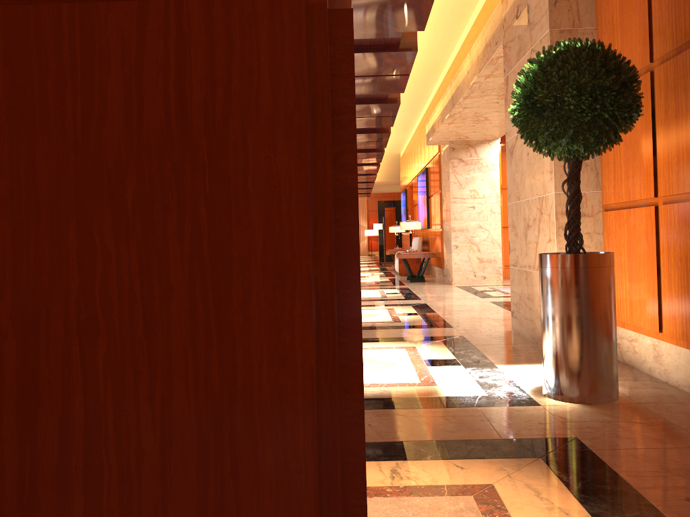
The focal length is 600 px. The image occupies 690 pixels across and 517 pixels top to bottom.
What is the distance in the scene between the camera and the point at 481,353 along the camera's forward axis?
14.9ft

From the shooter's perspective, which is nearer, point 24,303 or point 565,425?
point 24,303

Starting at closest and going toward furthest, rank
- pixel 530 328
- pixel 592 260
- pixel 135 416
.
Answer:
1. pixel 135 416
2. pixel 592 260
3. pixel 530 328

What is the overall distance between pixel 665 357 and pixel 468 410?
1360 mm

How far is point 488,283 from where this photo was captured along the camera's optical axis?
11258 mm

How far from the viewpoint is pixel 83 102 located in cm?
57

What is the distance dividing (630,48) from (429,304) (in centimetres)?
481

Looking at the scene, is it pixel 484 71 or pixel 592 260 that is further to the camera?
pixel 484 71

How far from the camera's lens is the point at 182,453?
57 centimetres

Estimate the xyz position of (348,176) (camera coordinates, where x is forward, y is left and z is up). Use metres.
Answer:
(0.60, 0.00, 0.06)

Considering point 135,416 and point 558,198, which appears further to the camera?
point 558,198

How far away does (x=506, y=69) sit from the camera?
557 centimetres

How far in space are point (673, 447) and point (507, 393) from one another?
3.32 feet

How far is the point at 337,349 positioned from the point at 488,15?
7911mm

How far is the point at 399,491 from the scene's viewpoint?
6.90 ft

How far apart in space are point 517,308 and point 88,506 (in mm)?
5187

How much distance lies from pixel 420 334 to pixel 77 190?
517cm

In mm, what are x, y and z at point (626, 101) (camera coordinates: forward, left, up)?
(3045, -1438, 681)

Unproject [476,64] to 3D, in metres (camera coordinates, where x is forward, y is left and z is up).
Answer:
(6.92, -1.52, 1.98)

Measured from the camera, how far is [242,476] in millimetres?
565

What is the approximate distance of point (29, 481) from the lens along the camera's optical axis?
1.87ft

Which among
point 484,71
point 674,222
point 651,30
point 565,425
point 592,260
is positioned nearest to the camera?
point 565,425

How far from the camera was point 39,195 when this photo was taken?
57cm
